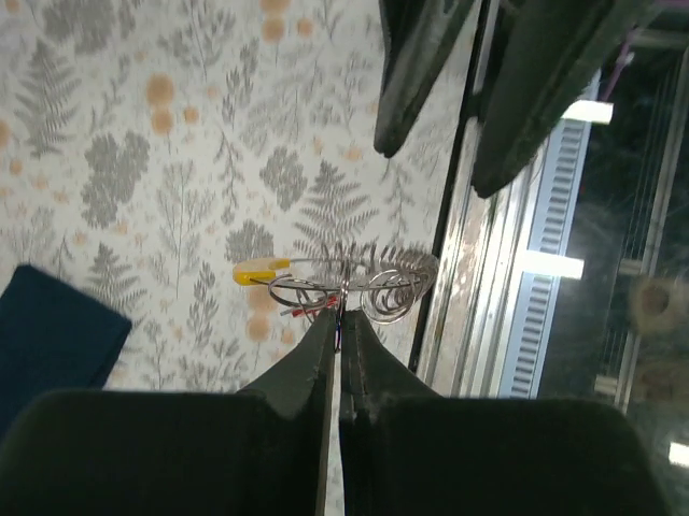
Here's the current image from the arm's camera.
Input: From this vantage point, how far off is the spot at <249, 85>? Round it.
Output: 50 cm
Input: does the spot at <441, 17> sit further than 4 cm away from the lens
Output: yep
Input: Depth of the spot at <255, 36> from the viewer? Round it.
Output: 50 cm
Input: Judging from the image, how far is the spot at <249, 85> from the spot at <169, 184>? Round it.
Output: 15 cm
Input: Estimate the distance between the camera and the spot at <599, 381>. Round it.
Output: 44 cm
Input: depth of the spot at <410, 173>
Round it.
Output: 47 cm
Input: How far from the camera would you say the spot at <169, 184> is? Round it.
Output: 51 cm
